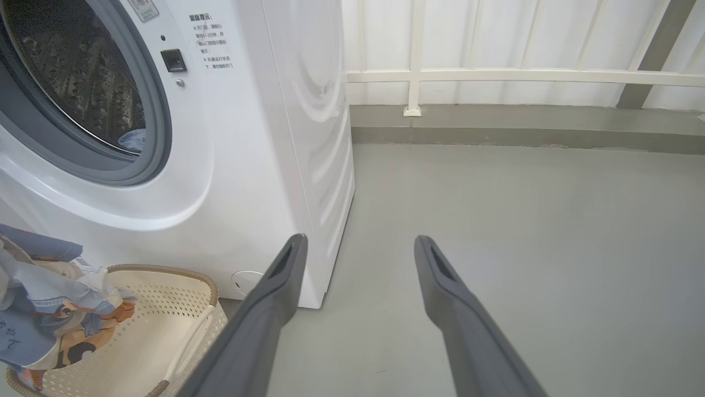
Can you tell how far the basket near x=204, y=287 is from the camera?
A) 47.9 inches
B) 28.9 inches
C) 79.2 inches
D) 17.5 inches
D)
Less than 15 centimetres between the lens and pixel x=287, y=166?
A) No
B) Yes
A)
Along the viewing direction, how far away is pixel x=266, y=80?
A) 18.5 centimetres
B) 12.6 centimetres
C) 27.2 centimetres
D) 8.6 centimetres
C)
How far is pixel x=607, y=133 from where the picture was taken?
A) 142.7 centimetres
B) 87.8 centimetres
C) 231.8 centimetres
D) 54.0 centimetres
B)
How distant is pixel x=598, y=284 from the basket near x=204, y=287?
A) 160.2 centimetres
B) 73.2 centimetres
B)
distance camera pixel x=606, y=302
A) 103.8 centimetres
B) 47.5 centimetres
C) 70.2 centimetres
B)
